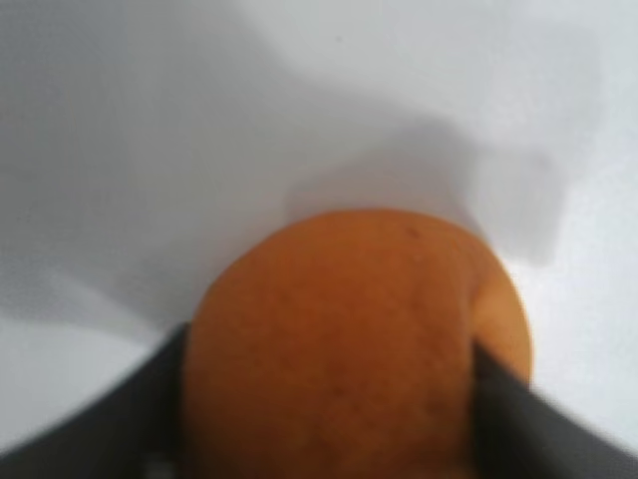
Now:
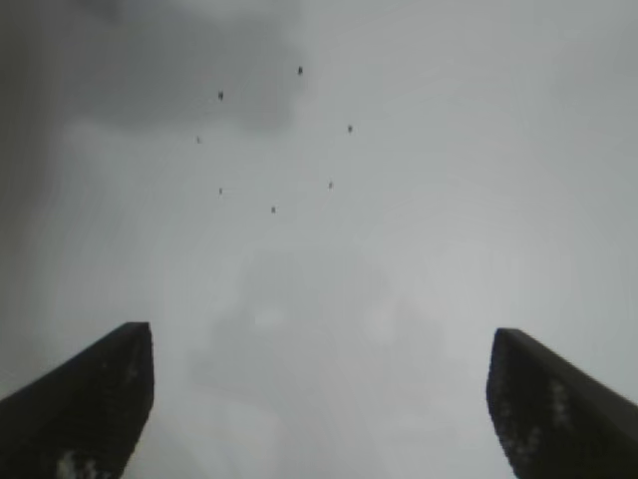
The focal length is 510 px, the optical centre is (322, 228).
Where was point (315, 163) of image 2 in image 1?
out of view
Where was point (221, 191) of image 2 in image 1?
out of view
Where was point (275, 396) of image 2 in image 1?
out of view
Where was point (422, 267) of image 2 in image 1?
out of view
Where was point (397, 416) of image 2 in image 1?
out of view
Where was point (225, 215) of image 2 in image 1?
out of view
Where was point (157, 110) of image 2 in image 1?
out of view
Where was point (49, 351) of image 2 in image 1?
out of view
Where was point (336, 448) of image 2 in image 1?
out of view
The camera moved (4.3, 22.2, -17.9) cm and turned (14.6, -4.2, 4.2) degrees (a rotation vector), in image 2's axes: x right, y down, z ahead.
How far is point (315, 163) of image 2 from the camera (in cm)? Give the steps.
In image 1: out of view, so can't triangulate
Depth by eye ~ 33.3 cm
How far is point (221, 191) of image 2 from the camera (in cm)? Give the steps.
In image 1: out of view, so can't triangulate
Depth by eye ~ 33.8 cm
